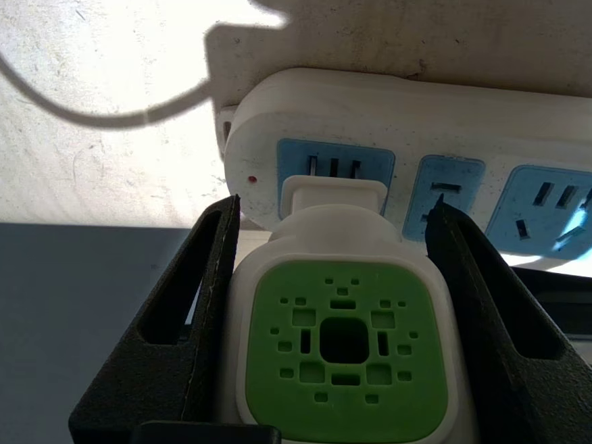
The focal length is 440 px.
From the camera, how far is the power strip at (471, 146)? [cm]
13.5 cm

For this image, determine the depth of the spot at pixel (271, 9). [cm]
14.2 cm

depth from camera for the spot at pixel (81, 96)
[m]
0.176 m

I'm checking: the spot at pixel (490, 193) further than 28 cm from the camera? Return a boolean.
False

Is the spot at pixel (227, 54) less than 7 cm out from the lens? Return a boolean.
False

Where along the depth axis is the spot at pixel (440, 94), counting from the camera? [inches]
5.7 in

